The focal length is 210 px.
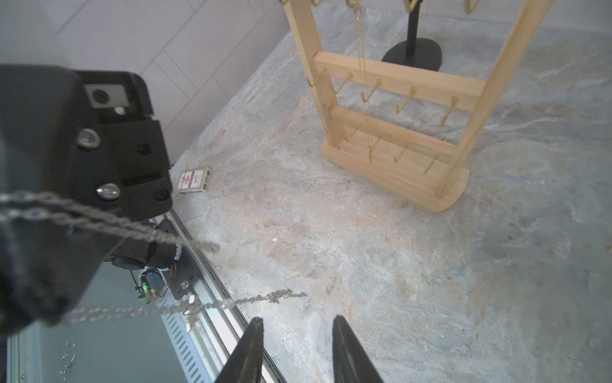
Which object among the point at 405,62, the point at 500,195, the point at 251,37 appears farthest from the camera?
the point at 251,37

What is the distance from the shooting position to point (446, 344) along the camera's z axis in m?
0.277

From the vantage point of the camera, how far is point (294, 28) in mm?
261

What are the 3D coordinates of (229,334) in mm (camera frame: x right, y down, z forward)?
(-121, 222, 388)

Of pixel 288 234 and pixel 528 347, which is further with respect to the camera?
pixel 288 234

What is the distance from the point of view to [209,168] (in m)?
0.579

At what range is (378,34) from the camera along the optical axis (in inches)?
20.75

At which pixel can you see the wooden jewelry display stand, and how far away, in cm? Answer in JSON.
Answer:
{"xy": [397, 79], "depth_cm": 23.4}

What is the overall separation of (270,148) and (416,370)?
461mm

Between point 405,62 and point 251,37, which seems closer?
point 405,62

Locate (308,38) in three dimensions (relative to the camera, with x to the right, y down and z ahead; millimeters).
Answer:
(16, -196, 275)

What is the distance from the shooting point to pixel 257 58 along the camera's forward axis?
73.1cm

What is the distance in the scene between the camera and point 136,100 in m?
0.112

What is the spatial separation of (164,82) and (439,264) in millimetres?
757

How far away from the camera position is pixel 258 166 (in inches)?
20.26

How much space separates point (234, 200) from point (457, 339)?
1.483 ft

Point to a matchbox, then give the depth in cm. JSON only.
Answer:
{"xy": [194, 180], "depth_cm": 55.7}

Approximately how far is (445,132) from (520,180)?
0.126 metres

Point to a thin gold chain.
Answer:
(362, 66)

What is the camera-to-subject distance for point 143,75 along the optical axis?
0.562 m
